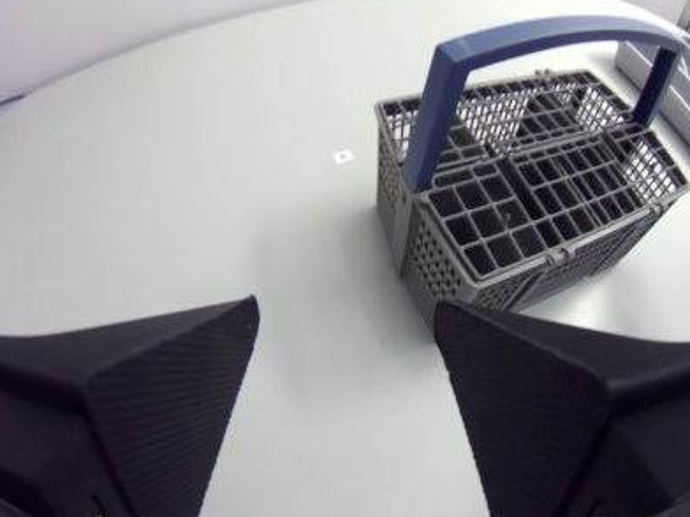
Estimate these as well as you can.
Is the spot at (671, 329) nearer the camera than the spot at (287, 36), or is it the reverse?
The spot at (671, 329) sits closer.
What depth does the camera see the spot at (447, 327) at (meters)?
It's 0.101 m away.
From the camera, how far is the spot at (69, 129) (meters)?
Looks like 0.441 m.
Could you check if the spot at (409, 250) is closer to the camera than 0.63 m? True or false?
True.
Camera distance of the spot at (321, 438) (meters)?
Around 0.269 m.
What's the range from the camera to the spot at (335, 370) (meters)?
Looks like 0.293 m.
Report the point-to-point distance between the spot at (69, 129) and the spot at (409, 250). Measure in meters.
That's roughly 0.492 m.
